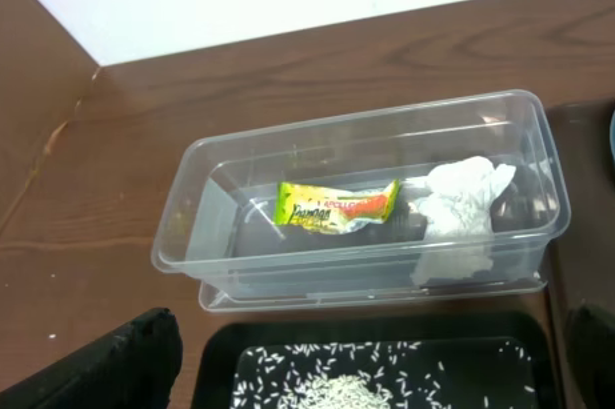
[request] For the gripper to line itself up with the white tissue, does it need to move left or right?
[reply] Right.
[request] I need the gripper to get closer to the rice-strewn black tray located at (490, 347). In the image, should it go down or up?
[reply] Down.
[request] State whether the yellow-green-orange snack wrapper appears to the right or left of the fingertips in the image.
[reply] Left.
[request] in the image, relative to the yellow-green-orange snack wrapper, is the rice-strewn black tray located at (490, 347) left or right?
[reply] Right.
[request] After a forward step of 39cm, would the gripper's fingertips sit beyond the yellow-green-orange snack wrapper?
[reply] Yep.
[request] The white tissue doesn't move. Which direction in the frame, up or down, does the rice-strewn black tray located at (490, 347) have to travel to reach it?
[reply] Up.
[request] Vertically in the frame, which direction is the yellow-green-orange snack wrapper from the rice-strewn black tray located at (490, 347): down or up?
[reply] Up.
